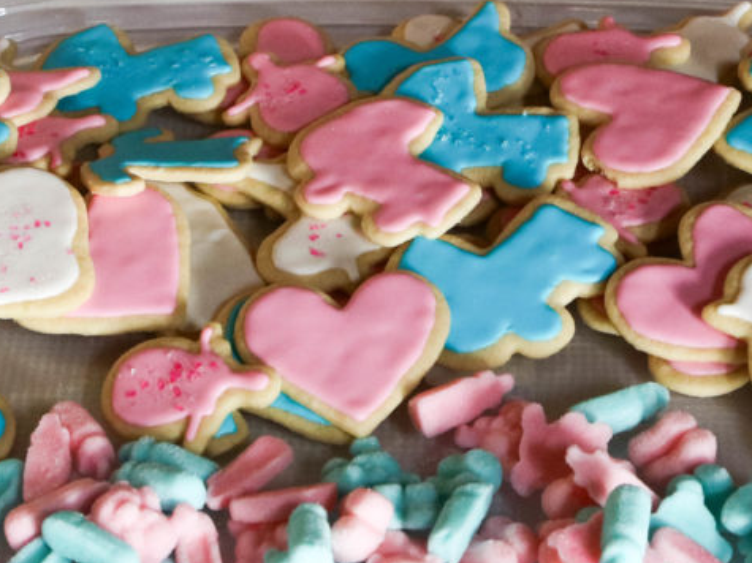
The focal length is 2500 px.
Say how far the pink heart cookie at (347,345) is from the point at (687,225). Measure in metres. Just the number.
0.123
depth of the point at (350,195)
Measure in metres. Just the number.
0.820
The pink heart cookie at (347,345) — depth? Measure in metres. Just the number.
0.780
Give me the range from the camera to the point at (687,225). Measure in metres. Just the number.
0.821
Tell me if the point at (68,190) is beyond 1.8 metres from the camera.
Nope.
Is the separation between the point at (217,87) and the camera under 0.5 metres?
Nope.
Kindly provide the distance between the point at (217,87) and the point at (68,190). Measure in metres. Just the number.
0.074
